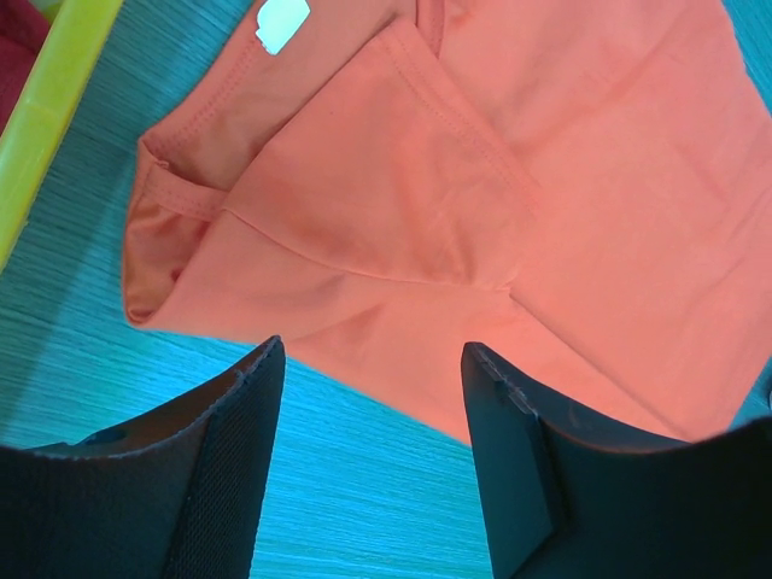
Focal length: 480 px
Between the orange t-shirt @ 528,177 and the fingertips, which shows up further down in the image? the fingertips
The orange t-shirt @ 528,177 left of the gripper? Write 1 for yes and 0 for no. 0
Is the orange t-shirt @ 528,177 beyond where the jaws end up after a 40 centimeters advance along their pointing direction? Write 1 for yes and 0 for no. 0
